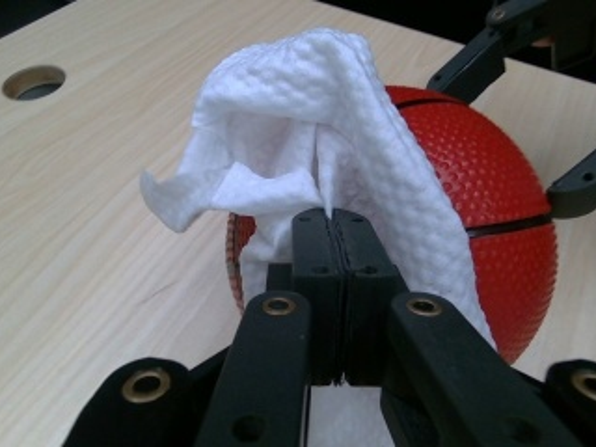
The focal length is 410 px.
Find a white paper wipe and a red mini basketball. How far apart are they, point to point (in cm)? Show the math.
White paper wipe: at (304, 144), depth ~ 11.4 cm
Red mini basketball: at (479, 162), depth ~ 11.0 cm
Difference in the image plane ~ 4.8 cm
Depth difference = 11.4 - 11.0 = 0.4 cm
Total distance = sqrt(difference in the image plane**2 + depth difference**2) = sqrt(4.8**2 + 0.4**2) = 4.8 cm
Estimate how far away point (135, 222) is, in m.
0.250
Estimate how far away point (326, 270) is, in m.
0.081
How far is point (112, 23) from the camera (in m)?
0.392
